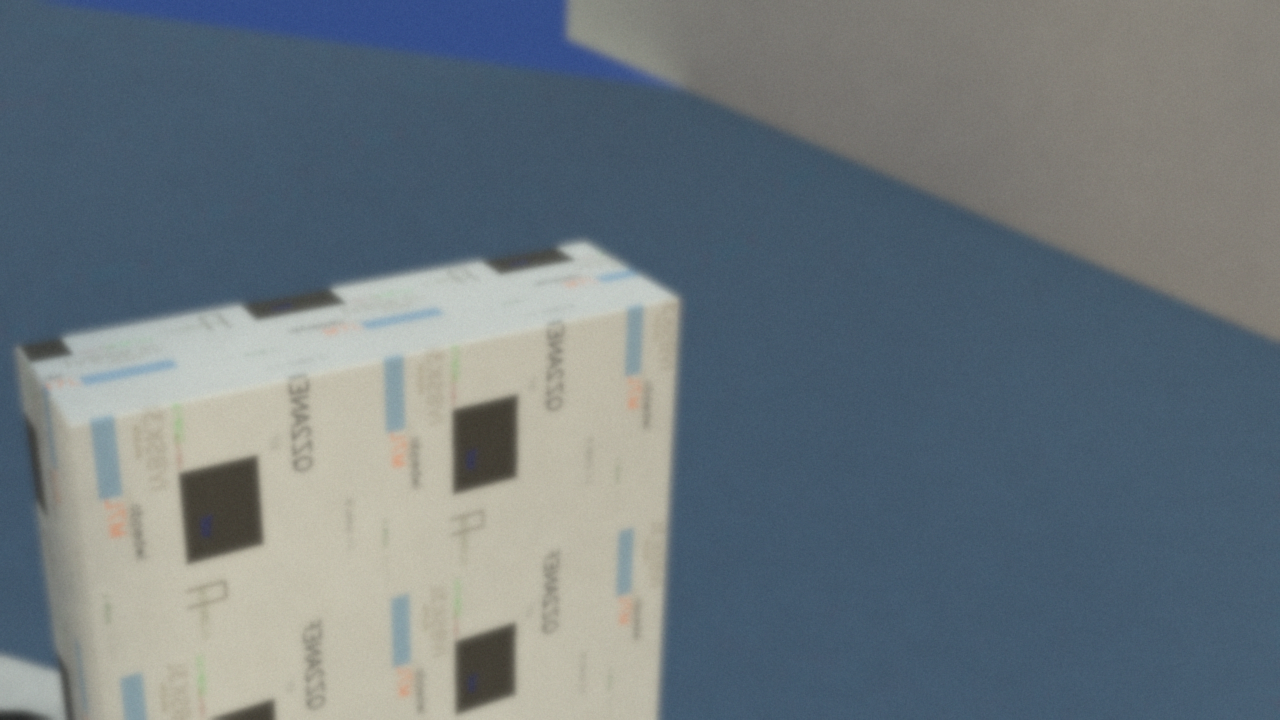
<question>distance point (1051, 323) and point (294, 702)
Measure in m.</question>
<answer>Approximately 3.02 meters.</answer>
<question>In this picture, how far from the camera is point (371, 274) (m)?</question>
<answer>Approximately 3.43 meters.</answer>
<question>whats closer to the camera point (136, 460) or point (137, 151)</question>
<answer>Point (136, 460).</answer>
